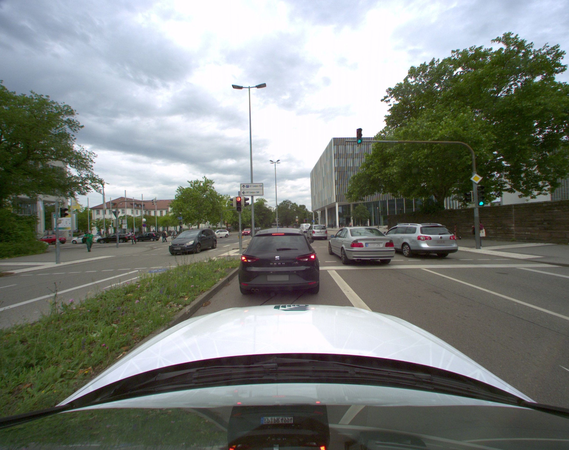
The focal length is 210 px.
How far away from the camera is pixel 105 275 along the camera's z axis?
26.0 ft

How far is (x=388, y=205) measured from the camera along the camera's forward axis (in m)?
64.7

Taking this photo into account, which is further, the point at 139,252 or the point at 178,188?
the point at 178,188

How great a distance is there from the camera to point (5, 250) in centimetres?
1424

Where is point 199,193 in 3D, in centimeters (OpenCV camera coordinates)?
(-1873, -627, 4470)

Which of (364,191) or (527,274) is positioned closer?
(527,274)

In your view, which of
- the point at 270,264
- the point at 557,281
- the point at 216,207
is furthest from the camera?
the point at 216,207

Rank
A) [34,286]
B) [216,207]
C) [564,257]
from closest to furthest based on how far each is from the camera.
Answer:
[34,286]
[564,257]
[216,207]

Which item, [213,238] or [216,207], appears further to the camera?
[216,207]

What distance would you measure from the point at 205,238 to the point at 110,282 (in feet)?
28.9

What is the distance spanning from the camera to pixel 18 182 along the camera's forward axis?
62.0 ft

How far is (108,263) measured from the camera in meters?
11.6

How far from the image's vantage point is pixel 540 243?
1162 centimetres

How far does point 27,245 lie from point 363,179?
91.6ft

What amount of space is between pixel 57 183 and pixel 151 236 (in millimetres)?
14544

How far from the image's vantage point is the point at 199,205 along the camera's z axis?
1898 inches

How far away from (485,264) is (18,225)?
93.9 feet

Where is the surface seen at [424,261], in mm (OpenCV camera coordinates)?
(5239, 1444, 8200)

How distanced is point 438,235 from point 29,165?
33.0 m

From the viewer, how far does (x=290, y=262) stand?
4184 millimetres

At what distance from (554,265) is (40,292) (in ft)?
51.5

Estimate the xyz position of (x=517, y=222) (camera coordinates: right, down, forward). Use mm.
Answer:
(13868, -108, 12895)

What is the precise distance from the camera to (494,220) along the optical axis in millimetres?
14141
